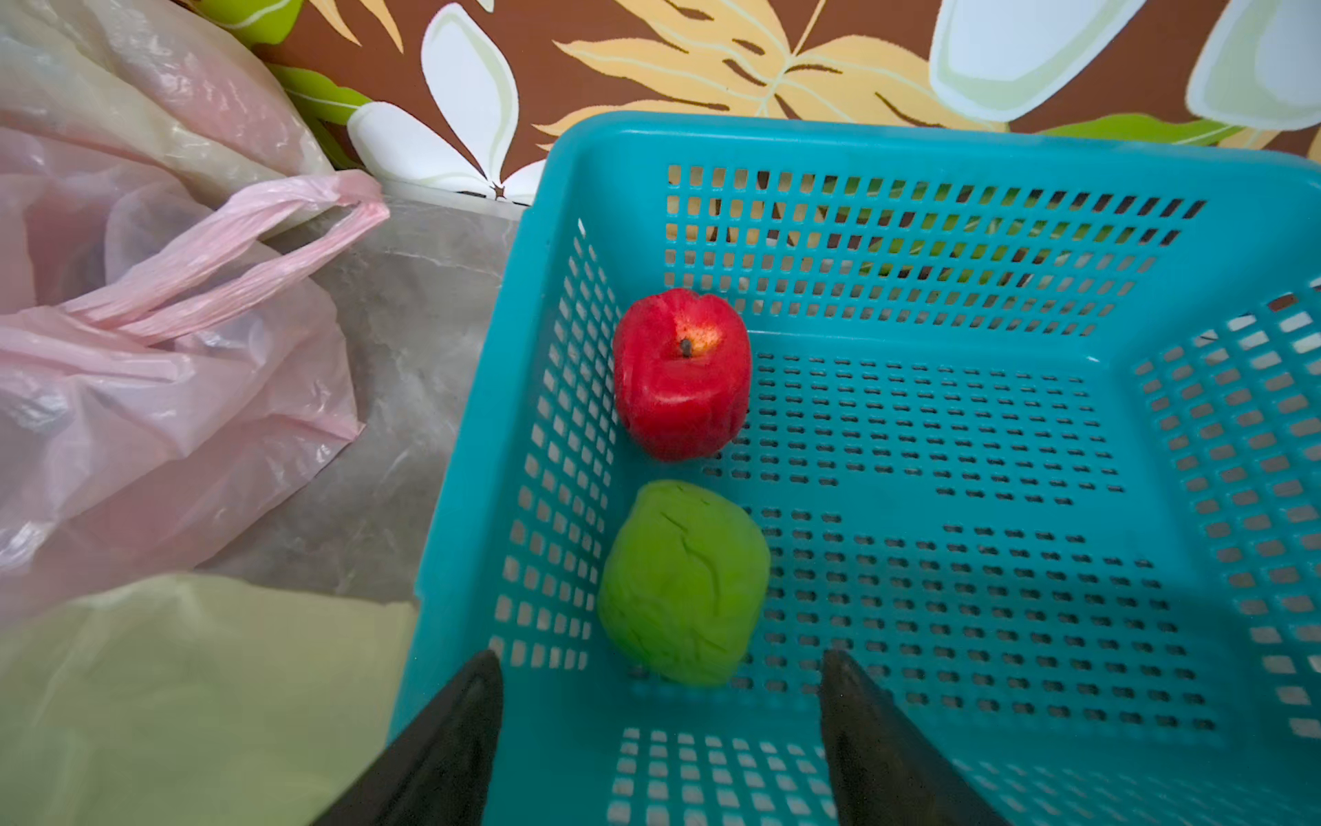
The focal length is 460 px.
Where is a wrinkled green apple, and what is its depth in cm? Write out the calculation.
Location: (685, 575)
Opposite edges: (611, 552), (759, 613)
Apparent size = sqrt((759 - 611)**2 + (613 - 552)**2) = 160 px
True size ~ 5.9 cm
Distance from the camera = focal length * true size / apparent size = 460 * 5.9 / 160 = 17.0 cm
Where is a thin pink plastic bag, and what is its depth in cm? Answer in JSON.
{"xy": [176, 388], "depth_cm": 18.4}
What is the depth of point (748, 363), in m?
0.200
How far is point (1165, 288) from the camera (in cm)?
24.0
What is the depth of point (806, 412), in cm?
26.1
